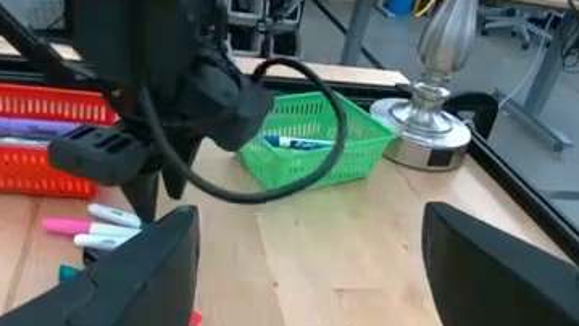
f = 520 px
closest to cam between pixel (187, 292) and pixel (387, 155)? pixel (187, 292)
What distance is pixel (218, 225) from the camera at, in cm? 45.9
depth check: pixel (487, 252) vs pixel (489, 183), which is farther pixel (489, 183)
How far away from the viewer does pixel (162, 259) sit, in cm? 7.9
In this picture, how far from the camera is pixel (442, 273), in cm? 9.8
